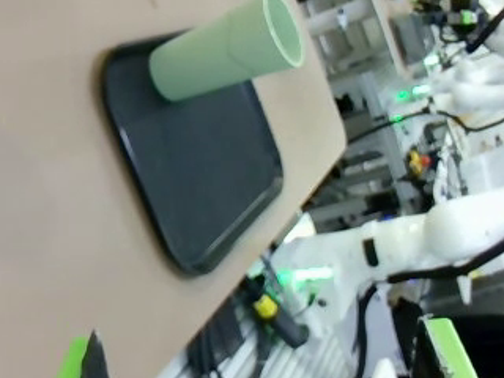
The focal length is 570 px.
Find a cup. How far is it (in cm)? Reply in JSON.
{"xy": [254, 41], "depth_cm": 56.4}
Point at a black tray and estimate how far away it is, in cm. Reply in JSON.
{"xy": [200, 155], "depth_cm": 69.3}
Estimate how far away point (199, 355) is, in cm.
80.3
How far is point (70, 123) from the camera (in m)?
0.514
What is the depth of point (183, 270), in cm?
59.4
